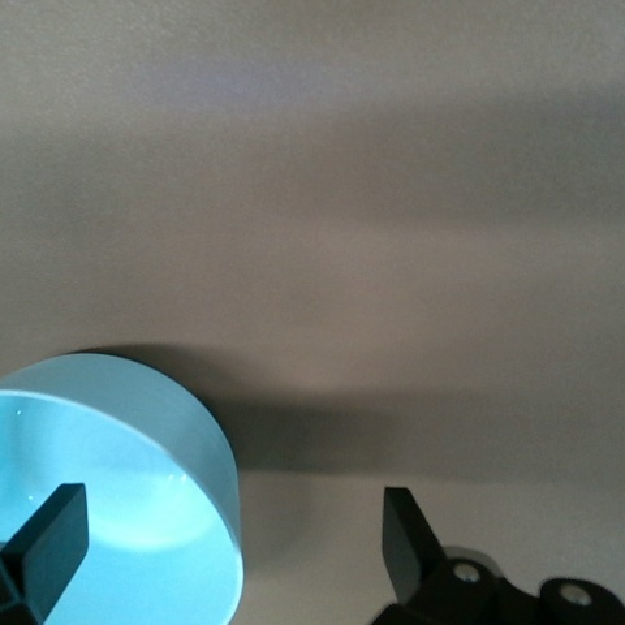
[request] In the wrist camera's image, what's the vertical gap between the blue bowl at (8,509) and the gripper's pointing direction?
[reply] Down 0.9 inches
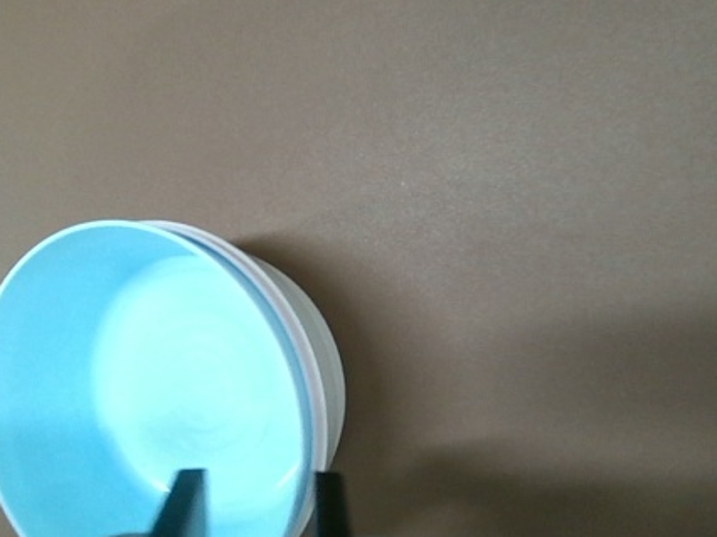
[request] In the wrist camera's image, what's the vertical gap between the white bowl at (308,356) and the gripper's pointing direction?
[reply] Up 1.3 inches
